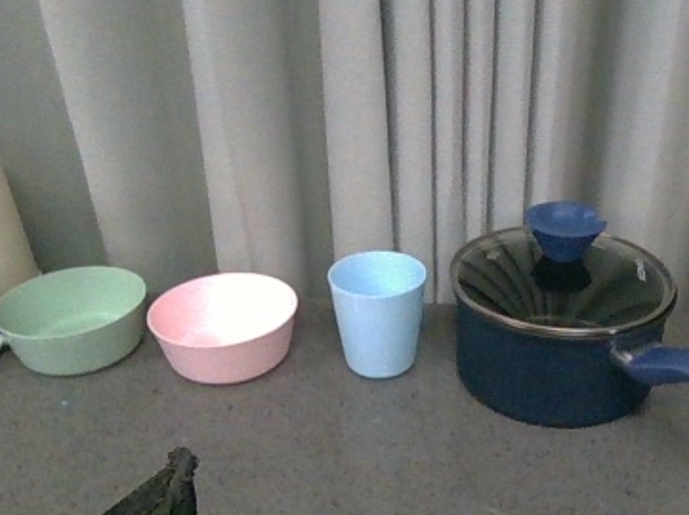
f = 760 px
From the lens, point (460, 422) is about 54.4cm away.
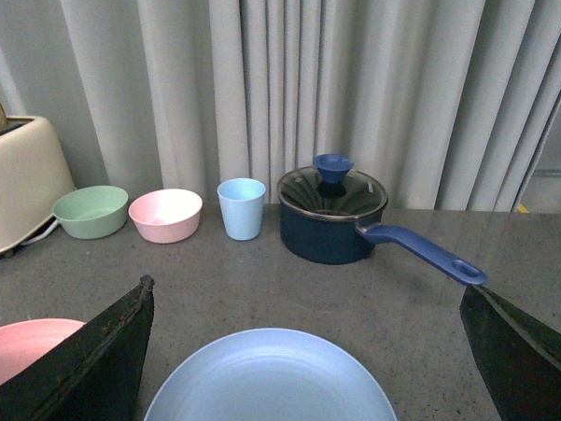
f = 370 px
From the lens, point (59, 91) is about 63.2cm away.
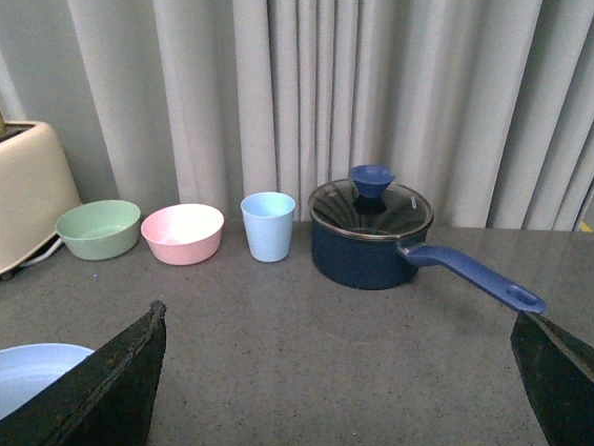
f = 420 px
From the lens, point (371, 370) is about 42.9cm away.
